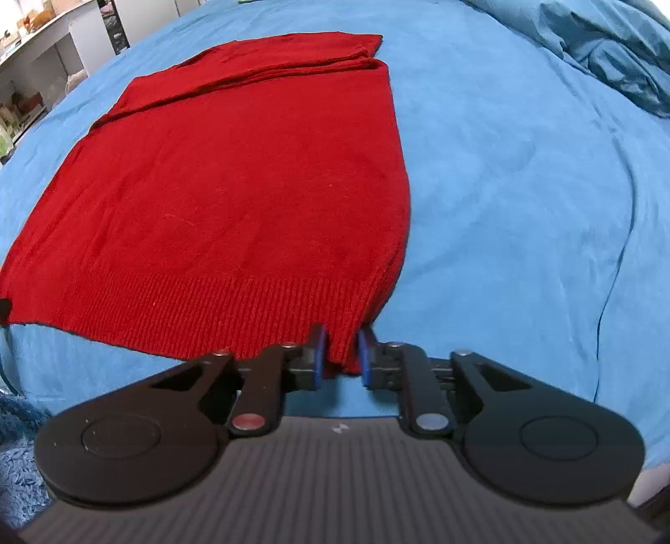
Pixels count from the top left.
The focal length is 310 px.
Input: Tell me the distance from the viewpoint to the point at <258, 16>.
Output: about 0.692 m
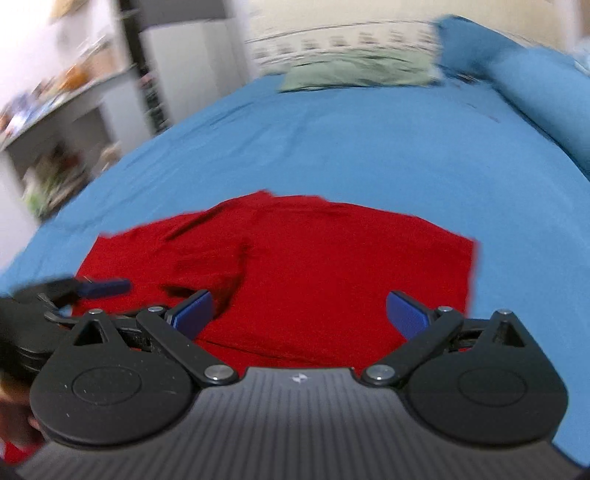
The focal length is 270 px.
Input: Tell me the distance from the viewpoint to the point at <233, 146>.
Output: about 0.616 m
